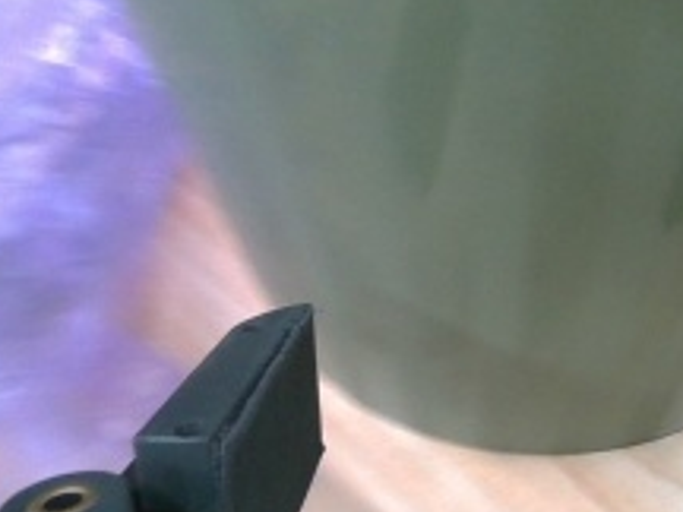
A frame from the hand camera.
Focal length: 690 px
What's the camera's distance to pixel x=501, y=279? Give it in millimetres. 114
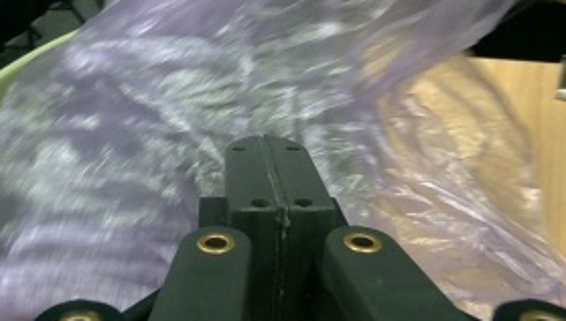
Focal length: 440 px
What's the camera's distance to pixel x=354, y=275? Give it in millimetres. 70
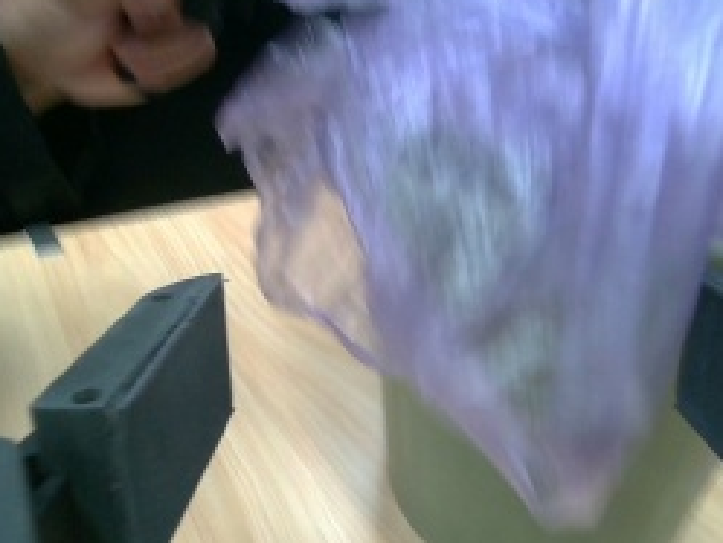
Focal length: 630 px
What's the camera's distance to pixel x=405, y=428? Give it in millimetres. 295
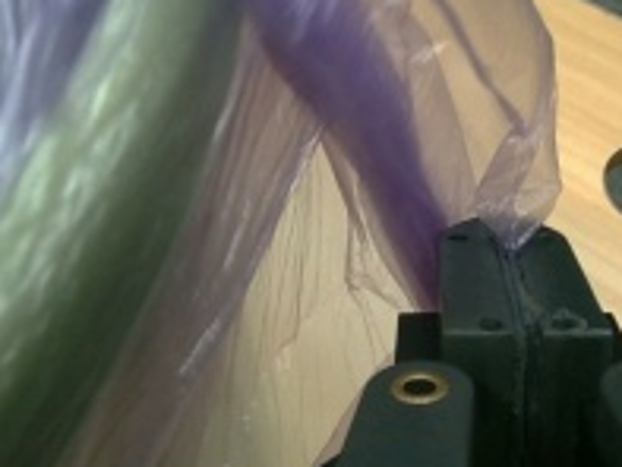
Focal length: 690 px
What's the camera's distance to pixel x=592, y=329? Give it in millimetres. 74
